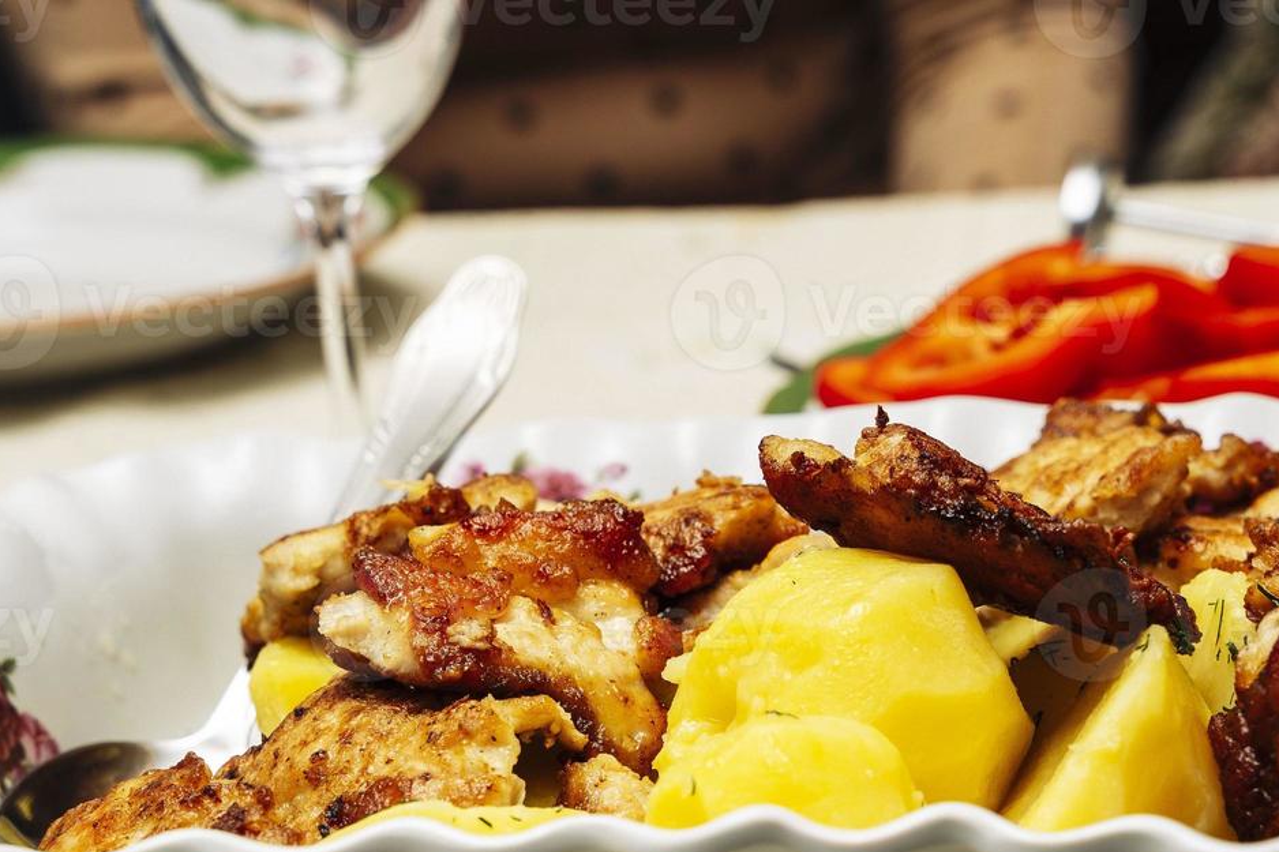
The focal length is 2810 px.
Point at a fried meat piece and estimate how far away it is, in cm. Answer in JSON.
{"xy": [332, 769], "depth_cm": 44.0}
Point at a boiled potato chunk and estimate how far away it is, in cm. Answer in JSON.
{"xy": [861, 668], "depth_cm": 42.0}
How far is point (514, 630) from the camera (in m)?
0.453
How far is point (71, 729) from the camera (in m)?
0.521
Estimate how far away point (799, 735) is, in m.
0.413
